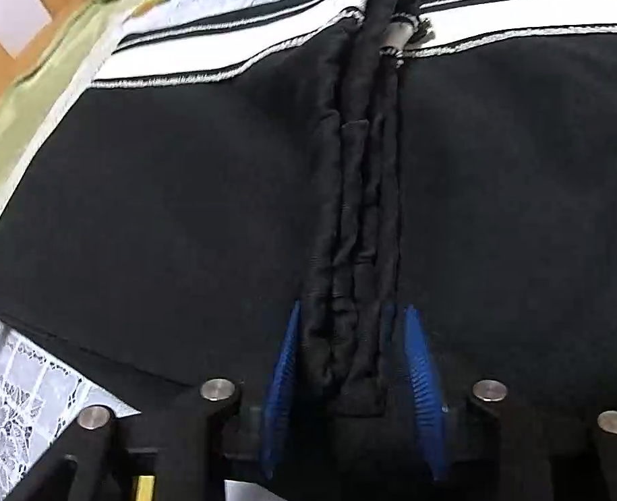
When the spot at (517, 440) and the spot at (141, 314) are compared by distance to the camera, the closer is the spot at (517, 440).
The estimated depth of the spot at (358, 286) from the camera is 12.5 cm.
Measured point to point, the spot at (141, 314) and the spot at (232, 244) are 4.6 cm apart.
Out of the spot at (557, 55) and the spot at (276, 30), closest to the camera is the spot at (557, 55).
Relative to the camera, the spot at (22, 59) sits at a depth of 61.2 cm.
Along the camera's viewing axis, the spot at (232, 244) is 15.6 cm out.
Taking depth into account, the spot at (358, 286) and the spot at (557, 55) are 13.4 cm apart.
